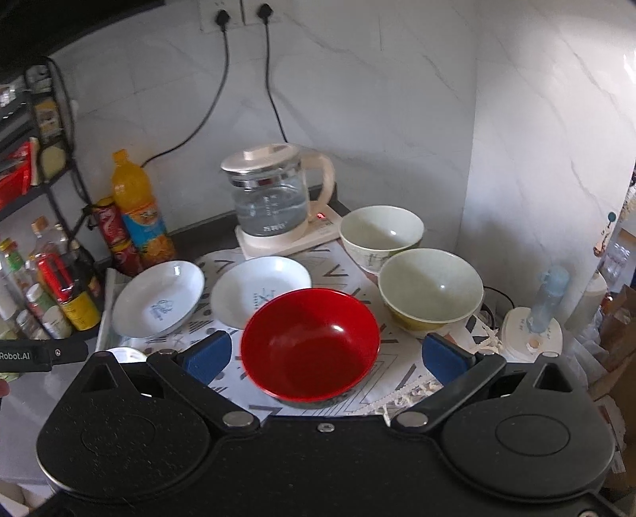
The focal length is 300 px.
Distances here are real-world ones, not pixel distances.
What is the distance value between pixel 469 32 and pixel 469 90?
8.31 inches

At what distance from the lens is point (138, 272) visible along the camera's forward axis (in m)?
0.57

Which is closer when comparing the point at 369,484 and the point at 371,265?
the point at 369,484

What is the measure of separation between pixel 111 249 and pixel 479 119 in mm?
1134

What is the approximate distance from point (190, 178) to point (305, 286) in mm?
367

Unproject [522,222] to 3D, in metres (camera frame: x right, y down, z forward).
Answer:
(0.645, -0.135, 0.819)

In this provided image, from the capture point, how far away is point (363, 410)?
13.15 inches

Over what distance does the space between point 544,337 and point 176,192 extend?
39.37 inches

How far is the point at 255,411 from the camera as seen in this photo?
337 mm

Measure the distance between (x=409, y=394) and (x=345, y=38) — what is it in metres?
0.73

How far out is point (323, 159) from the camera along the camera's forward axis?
550mm

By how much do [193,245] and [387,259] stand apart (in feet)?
1.45

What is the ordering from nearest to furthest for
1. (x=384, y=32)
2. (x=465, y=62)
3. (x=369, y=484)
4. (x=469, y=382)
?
(x=369, y=484) → (x=469, y=382) → (x=384, y=32) → (x=465, y=62)

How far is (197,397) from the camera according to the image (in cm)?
6.3

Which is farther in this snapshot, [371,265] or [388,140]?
[388,140]

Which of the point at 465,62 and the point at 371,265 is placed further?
the point at 465,62

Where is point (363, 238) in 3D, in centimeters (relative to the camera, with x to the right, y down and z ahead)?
(7.0, -4.6, 56.7)

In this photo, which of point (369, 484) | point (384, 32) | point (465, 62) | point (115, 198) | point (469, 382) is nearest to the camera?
point (369, 484)

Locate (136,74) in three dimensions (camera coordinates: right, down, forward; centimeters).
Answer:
(-38.1, -37.7, 40.8)

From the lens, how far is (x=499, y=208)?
0.90 m

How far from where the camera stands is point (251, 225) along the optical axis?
54.9 centimetres

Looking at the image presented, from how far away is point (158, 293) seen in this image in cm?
52.6

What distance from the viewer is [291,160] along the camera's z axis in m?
0.51
